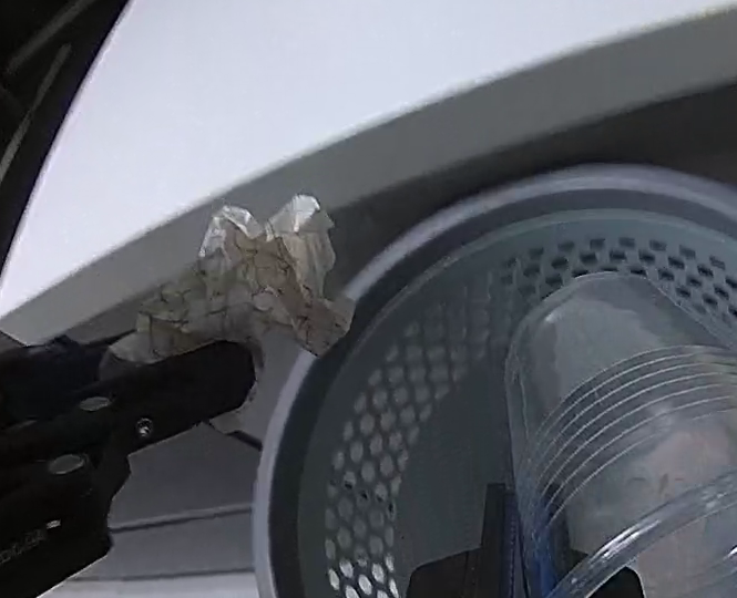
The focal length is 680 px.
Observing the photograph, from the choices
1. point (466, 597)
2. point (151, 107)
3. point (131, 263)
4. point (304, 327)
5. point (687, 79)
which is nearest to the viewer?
point (466, 597)

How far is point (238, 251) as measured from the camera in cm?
17.4

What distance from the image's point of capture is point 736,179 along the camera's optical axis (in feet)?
0.93

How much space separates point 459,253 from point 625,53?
0.12 m

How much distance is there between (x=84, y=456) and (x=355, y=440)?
217mm

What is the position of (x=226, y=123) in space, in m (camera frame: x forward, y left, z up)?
(0.326, 0.072, 0.086)

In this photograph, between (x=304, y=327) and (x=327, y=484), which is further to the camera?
(x=327, y=484)

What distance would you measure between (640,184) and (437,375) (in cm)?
14.8

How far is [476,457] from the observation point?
39.7 centimetres

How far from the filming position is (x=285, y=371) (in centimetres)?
47.3

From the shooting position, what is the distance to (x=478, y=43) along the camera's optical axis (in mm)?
251

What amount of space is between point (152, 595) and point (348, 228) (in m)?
1.13

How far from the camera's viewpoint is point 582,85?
0.23m

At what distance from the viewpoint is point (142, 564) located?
107.2cm

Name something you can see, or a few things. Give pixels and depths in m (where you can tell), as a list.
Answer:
- bin [403, 395]: 0.345 m
- clear plastic cup [692, 483]

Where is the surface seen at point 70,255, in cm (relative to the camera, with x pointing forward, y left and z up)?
(35.9, 17.0, 2.7)

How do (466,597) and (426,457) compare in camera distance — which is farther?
(426,457)

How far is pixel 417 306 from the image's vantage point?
32.2cm
